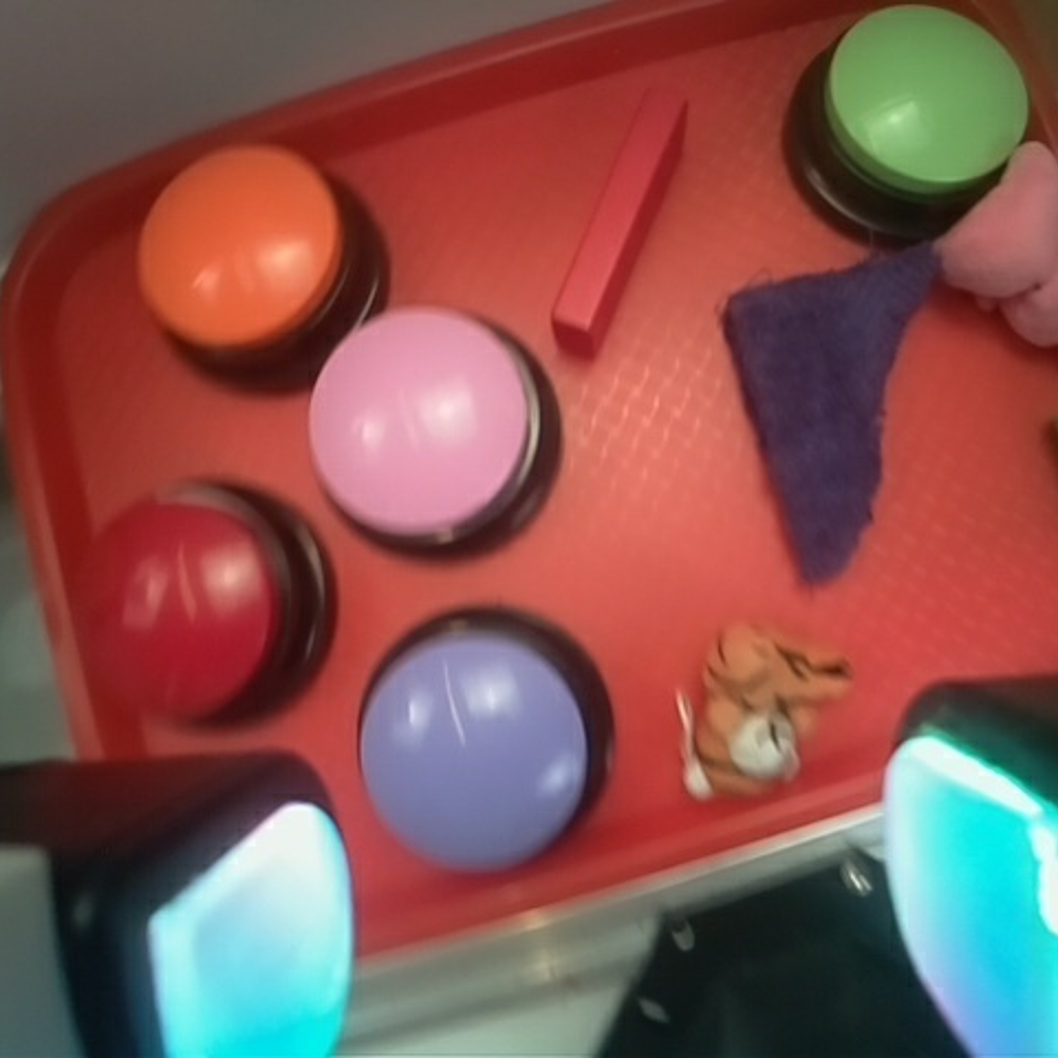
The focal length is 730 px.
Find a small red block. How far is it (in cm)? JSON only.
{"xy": [622, 217], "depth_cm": 24.3}
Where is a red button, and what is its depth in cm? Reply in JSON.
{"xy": [175, 607], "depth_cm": 22.8}
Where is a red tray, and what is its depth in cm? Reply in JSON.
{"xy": [618, 497], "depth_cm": 26.1}
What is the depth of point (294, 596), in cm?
24.0
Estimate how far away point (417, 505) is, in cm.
23.3
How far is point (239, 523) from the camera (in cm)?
23.5
